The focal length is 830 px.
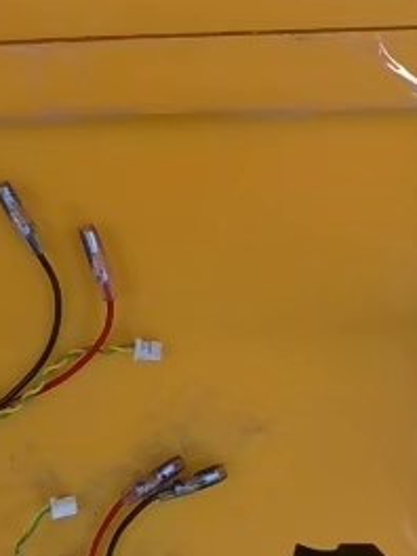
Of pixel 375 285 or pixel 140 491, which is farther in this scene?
pixel 140 491

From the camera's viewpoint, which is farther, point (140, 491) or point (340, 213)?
point (140, 491)

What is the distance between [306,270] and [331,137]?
40 millimetres

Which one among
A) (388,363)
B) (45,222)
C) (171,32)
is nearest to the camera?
(171,32)

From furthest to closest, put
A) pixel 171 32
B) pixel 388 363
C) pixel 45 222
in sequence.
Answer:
pixel 388 363 > pixel 45 222 > pixel 171 32

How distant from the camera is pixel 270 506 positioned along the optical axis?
0.28 m

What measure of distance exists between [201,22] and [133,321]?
116mm

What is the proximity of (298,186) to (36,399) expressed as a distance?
10.3 centimetres

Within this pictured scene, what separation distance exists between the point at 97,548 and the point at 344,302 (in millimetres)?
115

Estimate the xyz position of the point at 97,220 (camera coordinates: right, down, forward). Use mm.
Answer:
(-32, -17, 239)

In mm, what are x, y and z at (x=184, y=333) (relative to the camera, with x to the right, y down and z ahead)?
(-8, 16, 255)

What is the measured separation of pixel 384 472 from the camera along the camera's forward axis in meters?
0.28

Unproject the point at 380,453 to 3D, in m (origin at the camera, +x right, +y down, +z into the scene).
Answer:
(0.053, 0.054, 0.277)

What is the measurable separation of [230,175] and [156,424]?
3.28 inches

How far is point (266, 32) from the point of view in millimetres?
159

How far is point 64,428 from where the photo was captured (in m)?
0.27

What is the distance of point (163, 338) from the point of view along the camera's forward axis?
0.838 feet

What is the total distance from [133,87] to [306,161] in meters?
0.09

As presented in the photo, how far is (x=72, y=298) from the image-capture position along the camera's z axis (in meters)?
0.25

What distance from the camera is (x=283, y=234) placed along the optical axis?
9.65 inches

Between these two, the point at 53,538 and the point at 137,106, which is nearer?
the point at 137,106

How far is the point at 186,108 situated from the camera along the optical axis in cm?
16.4

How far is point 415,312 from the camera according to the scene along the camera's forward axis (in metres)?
0.26
